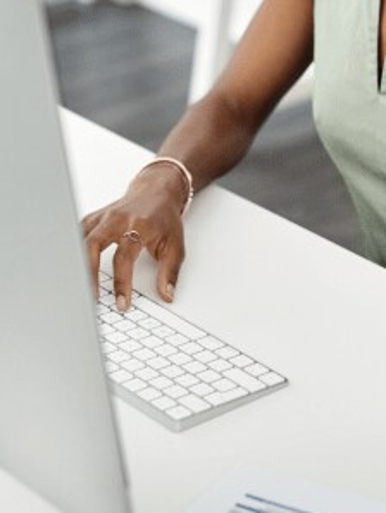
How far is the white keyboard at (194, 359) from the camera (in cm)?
117.6
